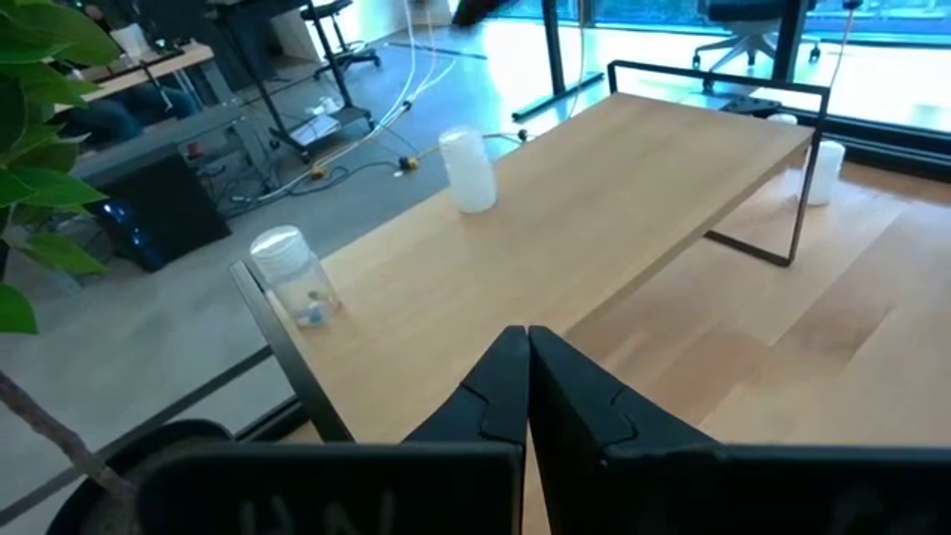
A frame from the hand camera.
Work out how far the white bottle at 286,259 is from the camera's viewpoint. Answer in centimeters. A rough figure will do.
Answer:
30 cm.
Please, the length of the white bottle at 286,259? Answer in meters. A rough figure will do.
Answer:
0.07 m.
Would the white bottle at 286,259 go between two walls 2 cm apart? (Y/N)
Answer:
N.
